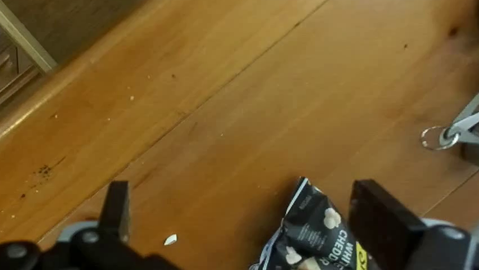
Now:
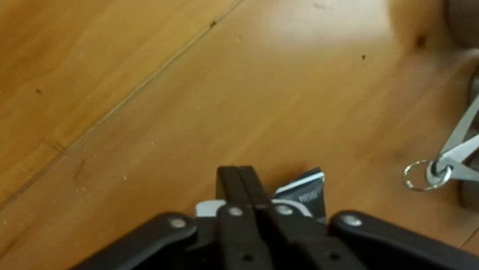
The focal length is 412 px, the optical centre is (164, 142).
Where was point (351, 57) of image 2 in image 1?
[396, 46]
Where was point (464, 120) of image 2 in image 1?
[475, 99]
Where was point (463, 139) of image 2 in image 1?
[472, 112]
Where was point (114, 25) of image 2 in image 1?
[227, 28]
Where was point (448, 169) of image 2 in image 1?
[457, 135]
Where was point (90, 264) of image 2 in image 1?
on the gripper
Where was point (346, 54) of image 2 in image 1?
[392, 44]
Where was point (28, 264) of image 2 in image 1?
[154, 191]
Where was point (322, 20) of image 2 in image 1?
[378, 18]
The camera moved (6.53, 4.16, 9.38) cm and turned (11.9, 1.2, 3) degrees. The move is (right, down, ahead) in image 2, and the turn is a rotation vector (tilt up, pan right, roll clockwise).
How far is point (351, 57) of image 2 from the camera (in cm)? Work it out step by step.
In image 1: (396, 46)
Lens distortion: small
Without the rotation = (396, 46) rotated by (-11.9, -1.2, -3) degrees = (375, 123)
Parallax in y = 123 − 57 = 66 px
Pixels from centre = 123 − 142 = -19 px
Depth = (focal length × move down − pixels from centre × move ahead) ÷ parallax = (412 × 4.16 − (-19) × 9.38) ÷ 66 = (1713.92 − (-178.22)) ÷ 66 = 1892.14 ÷ 66 = 28.7 cm
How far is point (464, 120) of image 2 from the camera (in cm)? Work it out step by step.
In image 1: (475, 99)
Lens distortion: small
Without the rotation = (475, 99) rotated by (-11.9, -1.2, -3) degrees = (460, 169)
Parallax in y = 169 − 120 = 49 px
Pixels from centre = 169 − 142 = 27 px
Depth = (focal length × move down − pixels from centre × move ahead) ÷ parallax = (412 × 4.16 − 27 × 9.38) ÷ 49 = (1713.92 − 253.26) ÷ 49 = 1460.66 ÷ 49 = 29.8 cm
